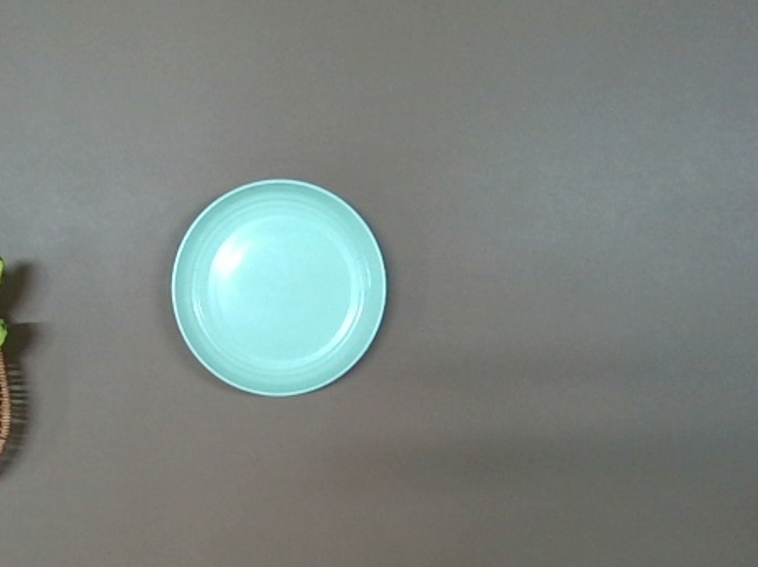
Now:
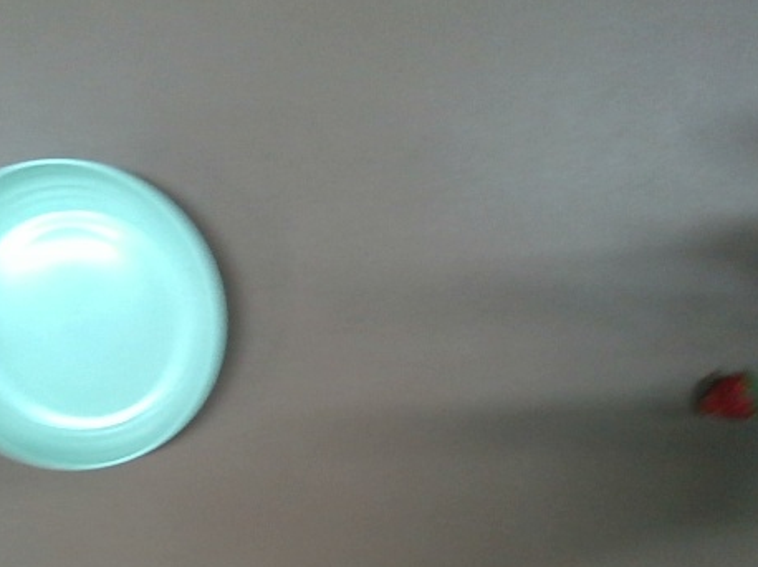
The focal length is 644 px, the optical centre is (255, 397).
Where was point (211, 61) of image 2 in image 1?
[382, 119]
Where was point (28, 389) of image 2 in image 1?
[239, 340]
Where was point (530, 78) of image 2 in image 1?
[595, 137]
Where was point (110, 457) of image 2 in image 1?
[296, 389]
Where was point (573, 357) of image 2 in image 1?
[622, 328]
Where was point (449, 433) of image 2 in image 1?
[533, 381]
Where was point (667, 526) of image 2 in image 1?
[688, 454]
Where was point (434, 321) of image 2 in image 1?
[525, 300]
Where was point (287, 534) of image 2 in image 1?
[413, 454]
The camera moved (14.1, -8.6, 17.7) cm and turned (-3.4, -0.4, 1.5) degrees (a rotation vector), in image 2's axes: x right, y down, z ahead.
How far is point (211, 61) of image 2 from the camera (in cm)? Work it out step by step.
Same point in image 1: (382, 119)
Lens distortion: small
Corrected for the turn = (382, 119) rotated by (3.4, 0.4, -1.5) degrees = (382, 69)
Shift in x = 382 - 211 = 171 px
Pixels from centre = 382 - 255 = 127 px
Depth = (focal length * move right - pixels from centre * move ahead) / shift = (644 * 14.1 - 127 * 17.7) / 171 = (9080.4 - 2247.9) / 171 = 6832.5 / 171 = 40.0 cm
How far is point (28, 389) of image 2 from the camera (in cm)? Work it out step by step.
Same point in image 1: (239, 340)
Lens distortion: small
Corrected for the turn = (239, 340) rotated by (3.4, 0.4, -1.5) degrees = (241, 302)
Shift in x = 241 - 28 = 213 px
Pixels from centre = 241 - 255 = -14 px
Depth = (focal length * move right - pixels from centre * move ahead) / shift = (644 * 14.1 - (-14) * 17.7) / 213 = (9080.4 - (-247.8)) / 213 = 9328.2 / 213 = 43.8 cm
